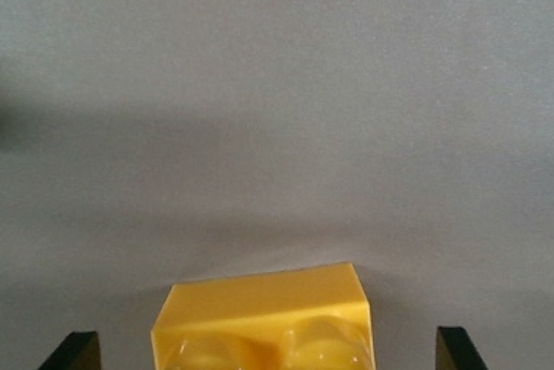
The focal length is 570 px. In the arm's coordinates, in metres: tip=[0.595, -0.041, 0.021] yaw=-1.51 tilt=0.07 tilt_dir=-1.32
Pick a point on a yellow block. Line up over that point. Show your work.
Yellow block: at (266, 361)
Where the gripper would land: (271, 340)
Error right in the picture ≈ -0.002 m
Error up in the picture ≈ -0.004 m
Picture right, in the arm's axes = (cos(yaw), sin(yaw)) = (cos(-1.51), sin(-1.51)) = (0.061, -0.998)
Picture up, in the arm's axes = (-sin(yaw), cos(yaw)) = (0.998, 0.061)
Move = error right × picture right + error up × picture up = -0.002 × (0.061, -0.998) + (-0.004) × (0.998, 0.061) = (-0.004, 0.002) m
Target = tip + move = (0.595, -0.041) + (-0.004, 0.002) = (0.591, -0.039) m
Distance to move = √((-0.004)² + 0.002²) = 0.004 m
Lined up before moving (within 0.02 m)? 0.004 < 0.02, so yes
